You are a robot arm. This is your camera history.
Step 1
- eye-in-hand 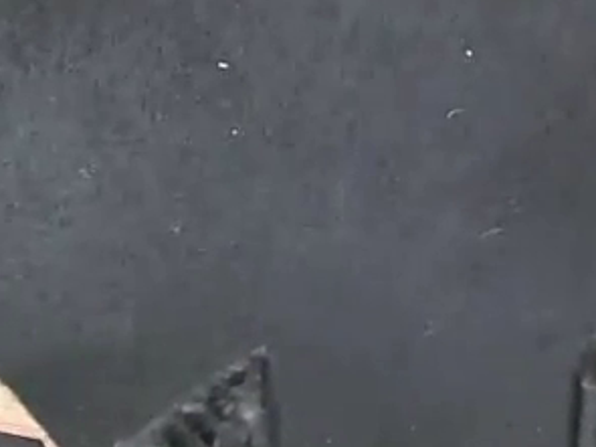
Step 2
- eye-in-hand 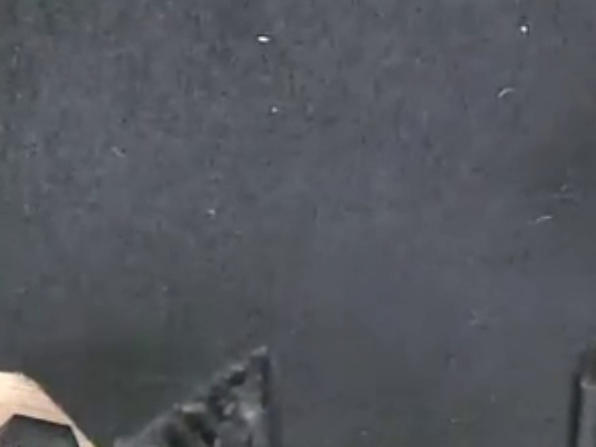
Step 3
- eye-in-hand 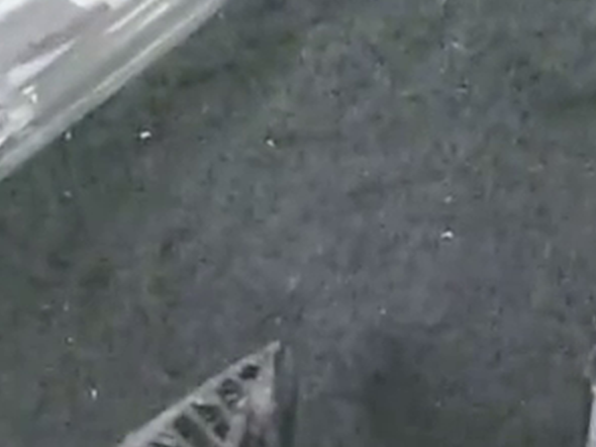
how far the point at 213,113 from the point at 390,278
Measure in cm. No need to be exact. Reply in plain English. About 4 cm, straight-line.
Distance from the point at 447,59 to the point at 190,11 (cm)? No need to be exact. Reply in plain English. approx 4 cm
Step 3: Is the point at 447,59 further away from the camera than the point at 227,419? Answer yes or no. yes
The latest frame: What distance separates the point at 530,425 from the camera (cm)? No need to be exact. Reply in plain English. It's about 14 cm away.
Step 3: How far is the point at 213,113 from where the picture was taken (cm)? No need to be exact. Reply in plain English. That's 15 cm.
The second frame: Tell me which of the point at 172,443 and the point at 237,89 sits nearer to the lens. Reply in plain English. The point at 172,443 is the nearer one.
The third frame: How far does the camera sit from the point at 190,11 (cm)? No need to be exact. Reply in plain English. Looks like 15 cm.
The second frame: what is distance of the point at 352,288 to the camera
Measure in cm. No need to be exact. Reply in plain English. The camera is 20 cm from the point at 352,288.
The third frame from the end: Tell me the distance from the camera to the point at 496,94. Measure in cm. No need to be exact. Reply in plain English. Maybe 20 cm.
